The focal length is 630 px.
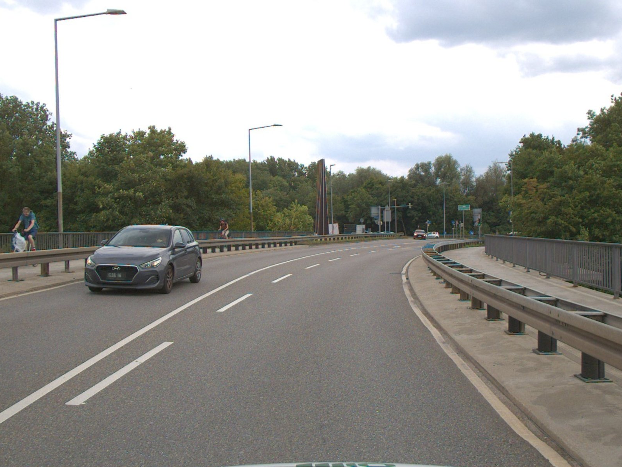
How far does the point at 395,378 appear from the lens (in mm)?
6479

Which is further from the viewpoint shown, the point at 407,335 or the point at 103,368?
the point at 407,335

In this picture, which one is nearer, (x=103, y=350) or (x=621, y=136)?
(x=103, y=350)

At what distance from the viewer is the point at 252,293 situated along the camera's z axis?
13.9 meters

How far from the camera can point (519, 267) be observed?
19976mm

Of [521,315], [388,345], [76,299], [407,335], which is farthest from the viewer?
[76,299]

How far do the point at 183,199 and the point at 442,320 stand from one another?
37.2 m

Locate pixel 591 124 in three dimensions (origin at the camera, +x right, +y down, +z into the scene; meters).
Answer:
(34.41, -12.71, 76.73)

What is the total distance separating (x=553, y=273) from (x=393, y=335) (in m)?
8.75

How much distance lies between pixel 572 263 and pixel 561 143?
191ft

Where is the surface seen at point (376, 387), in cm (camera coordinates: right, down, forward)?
(64, 141, 607)

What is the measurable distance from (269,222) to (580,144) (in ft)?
106

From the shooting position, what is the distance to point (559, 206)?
54962 millimetres

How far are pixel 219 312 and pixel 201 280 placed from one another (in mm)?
6070

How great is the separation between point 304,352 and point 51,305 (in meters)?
5.73

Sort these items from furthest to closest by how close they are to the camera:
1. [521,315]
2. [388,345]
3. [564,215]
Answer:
[564,215] → [388,345] → [521,315]

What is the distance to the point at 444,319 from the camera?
10.2m

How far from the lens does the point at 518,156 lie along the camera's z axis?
7183 cm

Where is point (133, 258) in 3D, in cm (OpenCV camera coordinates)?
(-388, 51, 1369)

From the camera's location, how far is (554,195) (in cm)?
5565

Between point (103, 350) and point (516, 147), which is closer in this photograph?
point (103, 350)

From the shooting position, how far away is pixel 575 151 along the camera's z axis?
64.1 meters

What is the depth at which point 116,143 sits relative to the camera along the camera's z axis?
4807 centimetres
